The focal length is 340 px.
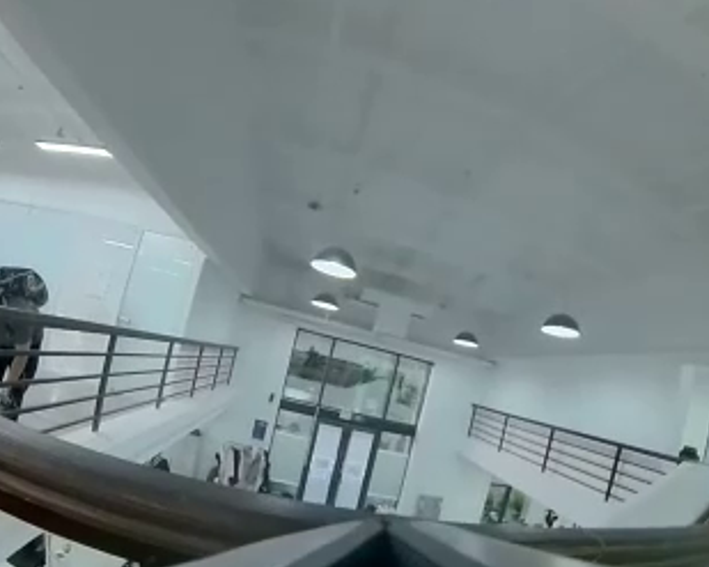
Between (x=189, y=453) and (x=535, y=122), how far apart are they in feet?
25.22

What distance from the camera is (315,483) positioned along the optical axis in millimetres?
6918

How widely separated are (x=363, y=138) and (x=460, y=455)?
7167mm

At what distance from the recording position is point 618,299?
429.7 cm

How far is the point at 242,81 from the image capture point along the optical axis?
10.391ft

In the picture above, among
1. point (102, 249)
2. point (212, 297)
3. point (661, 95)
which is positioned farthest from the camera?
point (212, 297)

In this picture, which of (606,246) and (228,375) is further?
(228,375)

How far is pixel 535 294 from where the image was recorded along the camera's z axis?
5.46 metres

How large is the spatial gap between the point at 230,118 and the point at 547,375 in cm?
642.1

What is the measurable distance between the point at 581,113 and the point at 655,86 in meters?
0.60

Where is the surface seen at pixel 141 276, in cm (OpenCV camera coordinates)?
(-284.3, -17.9, 440.1)

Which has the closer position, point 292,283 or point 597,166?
point 597,166

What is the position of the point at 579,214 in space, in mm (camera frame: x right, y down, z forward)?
(2424, -847, 3445)

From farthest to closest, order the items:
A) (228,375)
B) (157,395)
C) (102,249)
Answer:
1. (228,375)
2. (102,249)
3. (157,395)

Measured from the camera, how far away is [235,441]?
662.6 cm

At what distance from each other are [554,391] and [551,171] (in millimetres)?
4255

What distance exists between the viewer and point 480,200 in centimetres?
389.0

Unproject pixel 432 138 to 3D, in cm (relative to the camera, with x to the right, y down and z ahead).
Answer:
(72.0, -140.4, 329.0)

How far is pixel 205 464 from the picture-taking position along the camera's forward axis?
20.836 feet

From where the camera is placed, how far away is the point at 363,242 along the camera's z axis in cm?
572.2

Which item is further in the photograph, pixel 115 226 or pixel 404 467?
pixel 404 467

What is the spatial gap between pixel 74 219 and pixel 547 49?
18.727 ft

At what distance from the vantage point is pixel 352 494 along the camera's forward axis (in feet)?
23.07
